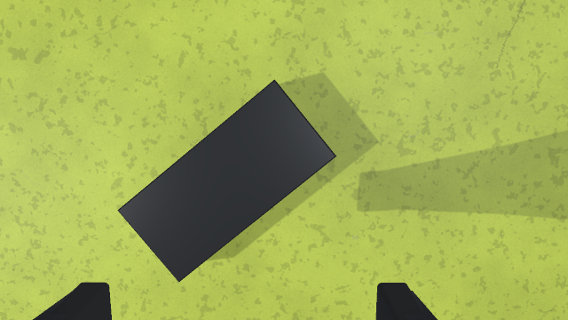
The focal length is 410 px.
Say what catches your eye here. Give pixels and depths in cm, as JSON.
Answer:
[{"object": "block", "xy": [227, 181], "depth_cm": 17.0}]

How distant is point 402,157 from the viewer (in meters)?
0.192

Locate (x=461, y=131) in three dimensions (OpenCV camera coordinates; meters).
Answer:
(0.081, -0.013, 0.190)

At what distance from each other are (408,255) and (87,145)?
161mm

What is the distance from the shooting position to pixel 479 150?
0.190m

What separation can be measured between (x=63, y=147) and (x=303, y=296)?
0.444ft

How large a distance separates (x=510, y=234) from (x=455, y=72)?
3.15 inches

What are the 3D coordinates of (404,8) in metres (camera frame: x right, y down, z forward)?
(0.054, -0.068, 0.185)

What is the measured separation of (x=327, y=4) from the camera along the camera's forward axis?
0.186 meters

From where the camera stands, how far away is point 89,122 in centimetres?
19.4

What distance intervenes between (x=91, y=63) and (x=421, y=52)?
0.497ft

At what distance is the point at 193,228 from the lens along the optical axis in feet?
0.566

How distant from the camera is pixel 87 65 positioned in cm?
19.2

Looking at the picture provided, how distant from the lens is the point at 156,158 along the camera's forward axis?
19.5 centimetres

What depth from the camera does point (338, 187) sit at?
0.194m
